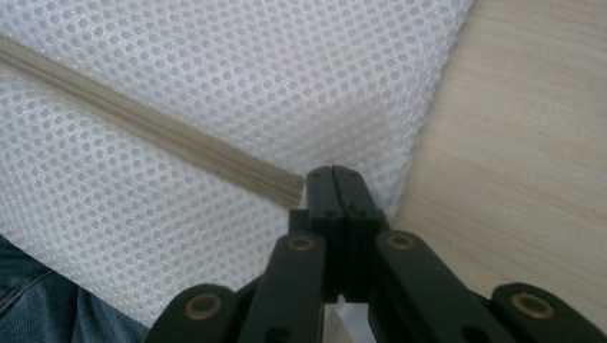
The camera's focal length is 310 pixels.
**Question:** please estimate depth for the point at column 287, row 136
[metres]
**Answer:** Somewhere near 0.12 m.

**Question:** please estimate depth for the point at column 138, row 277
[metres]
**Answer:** Somewhere near 0.13 m.

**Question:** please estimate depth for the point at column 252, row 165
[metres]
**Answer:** Somewhere near 0.12 m.

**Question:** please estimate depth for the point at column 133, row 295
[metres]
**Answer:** Somewhere near 0.13 m.

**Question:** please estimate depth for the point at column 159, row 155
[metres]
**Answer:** Somewhere near 0.14 m.

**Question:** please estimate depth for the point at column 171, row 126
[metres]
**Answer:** Somewhere near 0.14 m.

